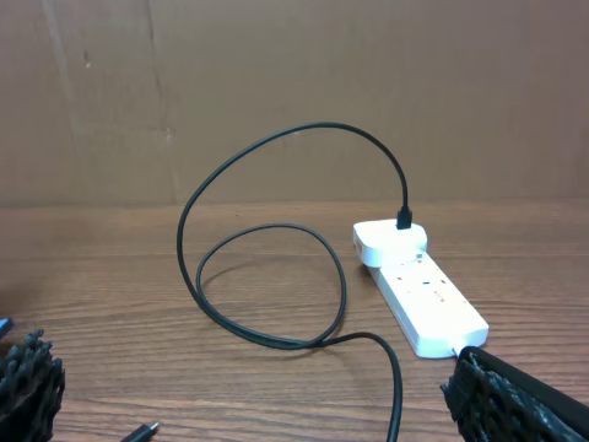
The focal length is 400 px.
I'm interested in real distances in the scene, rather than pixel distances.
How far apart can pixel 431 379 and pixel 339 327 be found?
89 millimetres

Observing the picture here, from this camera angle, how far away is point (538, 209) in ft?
1.962

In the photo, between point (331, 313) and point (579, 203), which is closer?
point (331, 313)

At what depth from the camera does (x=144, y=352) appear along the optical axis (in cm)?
34.1

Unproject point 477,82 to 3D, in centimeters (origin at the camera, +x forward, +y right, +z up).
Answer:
(55.7, 24.7, 18.7)

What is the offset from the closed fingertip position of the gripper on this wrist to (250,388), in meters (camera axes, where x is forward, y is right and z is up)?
(0.215, -0.026, -0.097)

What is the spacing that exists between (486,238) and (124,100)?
52.6 centimetres

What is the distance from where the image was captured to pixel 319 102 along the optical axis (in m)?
0.565

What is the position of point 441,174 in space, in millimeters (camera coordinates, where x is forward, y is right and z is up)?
(617, 219, 69)

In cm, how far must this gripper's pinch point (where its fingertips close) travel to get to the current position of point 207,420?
22.5

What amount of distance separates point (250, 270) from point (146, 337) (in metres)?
0.141

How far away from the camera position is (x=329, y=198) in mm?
634

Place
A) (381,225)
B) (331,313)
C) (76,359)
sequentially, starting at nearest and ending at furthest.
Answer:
(76,359), (331,313), (381,225)

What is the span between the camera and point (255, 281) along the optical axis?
438mm

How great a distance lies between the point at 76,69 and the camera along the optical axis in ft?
1.761

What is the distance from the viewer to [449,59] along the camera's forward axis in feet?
1.780

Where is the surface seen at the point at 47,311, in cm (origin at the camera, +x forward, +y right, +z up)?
(39.0, -25.5, -9.3)

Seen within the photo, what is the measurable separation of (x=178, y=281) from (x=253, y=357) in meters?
0.145

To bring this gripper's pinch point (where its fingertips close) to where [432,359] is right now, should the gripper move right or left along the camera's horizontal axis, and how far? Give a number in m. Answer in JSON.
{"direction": "right", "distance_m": 0.122}

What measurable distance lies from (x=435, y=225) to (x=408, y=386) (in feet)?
0.949

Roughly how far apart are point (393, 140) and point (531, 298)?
28.0 centimetres

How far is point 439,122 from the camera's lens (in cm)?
58.1

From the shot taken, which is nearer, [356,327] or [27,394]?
[27,394]

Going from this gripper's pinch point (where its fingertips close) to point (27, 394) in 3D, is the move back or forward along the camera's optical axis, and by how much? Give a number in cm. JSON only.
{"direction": "back", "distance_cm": 1.9}

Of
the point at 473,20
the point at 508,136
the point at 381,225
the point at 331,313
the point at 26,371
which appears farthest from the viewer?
the point at 508,136

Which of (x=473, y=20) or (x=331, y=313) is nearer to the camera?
(x=331, y=313)

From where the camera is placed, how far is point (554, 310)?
0.397 m
